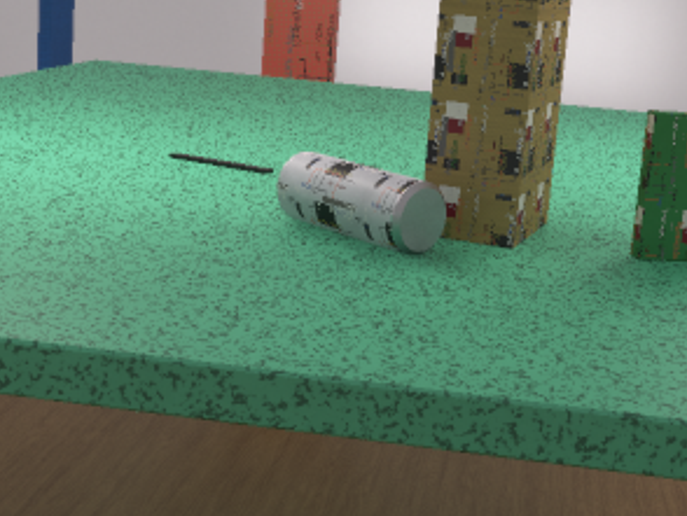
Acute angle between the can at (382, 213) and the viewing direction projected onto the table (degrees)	42 degrees
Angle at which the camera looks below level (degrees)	14 degrees
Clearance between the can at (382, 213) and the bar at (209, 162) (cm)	17.5 cm
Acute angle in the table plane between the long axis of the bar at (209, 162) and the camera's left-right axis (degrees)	28 degrees
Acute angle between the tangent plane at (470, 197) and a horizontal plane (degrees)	90 degrees
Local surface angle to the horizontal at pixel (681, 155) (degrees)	90 degrees
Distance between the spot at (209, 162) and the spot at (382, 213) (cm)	35.2 cm
